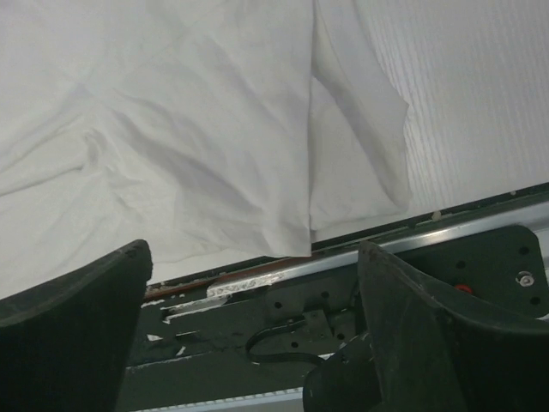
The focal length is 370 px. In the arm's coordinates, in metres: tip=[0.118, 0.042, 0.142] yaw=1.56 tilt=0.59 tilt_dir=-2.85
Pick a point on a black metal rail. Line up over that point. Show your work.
Black metal rail: pixel (493, 257)
Going straight down, the gripper lands at: (293, 174)
Error right in the image ≈ 0.143 m
Error up in the image ≈ -0.053 m
Image right, in the arm's axes = (cos(yaw), sin(yaw)) = (cos(1.56), sin(1.56)) = (0.011, 1.000)
Image up, in the arm's axes = (-sin(yaw), cos(yaw)) = (-1.000, 0.011)
Move = error right × image right + error up × image up = 0.143 × (0.011, 1.000) + (-0.053) × (-1.000, 0.011) = (0.055, 0.142) m
Target = tip + move = (0.118, 0.042) + (0.055, 0.142) = (0.173, 0.184) m
Distance to move = √(0.055² + 0.142²) = 0.152 m
Lined up already (within 0.02 m)? 0.152 ≥ 0.02, so no
